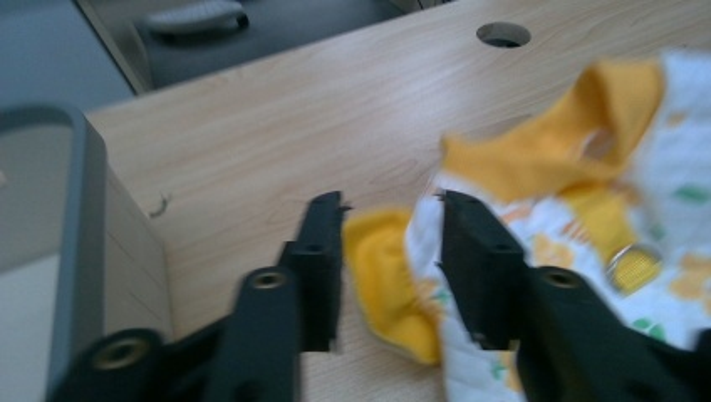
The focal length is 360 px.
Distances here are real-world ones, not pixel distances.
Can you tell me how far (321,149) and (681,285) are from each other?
208 millimetres

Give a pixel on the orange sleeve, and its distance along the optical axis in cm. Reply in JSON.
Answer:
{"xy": [381, 273], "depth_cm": 16.3}

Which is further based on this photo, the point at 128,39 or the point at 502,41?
the point at 128,39

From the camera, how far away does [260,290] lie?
0.217 feet

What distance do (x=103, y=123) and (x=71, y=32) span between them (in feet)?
3.00

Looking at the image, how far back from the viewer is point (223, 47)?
1.43m

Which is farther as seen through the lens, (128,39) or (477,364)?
(128,39)

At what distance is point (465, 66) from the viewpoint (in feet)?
1.01

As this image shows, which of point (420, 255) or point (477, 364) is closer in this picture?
point (477, 364)

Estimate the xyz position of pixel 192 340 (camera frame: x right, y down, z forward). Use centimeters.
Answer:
(-2.9, 2.5, 6.4)

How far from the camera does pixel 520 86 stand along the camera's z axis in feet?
0.94

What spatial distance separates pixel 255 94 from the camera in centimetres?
30.3

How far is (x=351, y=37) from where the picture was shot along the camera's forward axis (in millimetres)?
352

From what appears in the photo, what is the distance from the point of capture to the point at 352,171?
240 mm

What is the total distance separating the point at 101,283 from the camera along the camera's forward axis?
0.11 meters

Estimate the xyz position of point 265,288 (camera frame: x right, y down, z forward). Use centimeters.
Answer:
(-1.6, 1.6, 6.7)

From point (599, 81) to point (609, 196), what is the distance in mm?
55
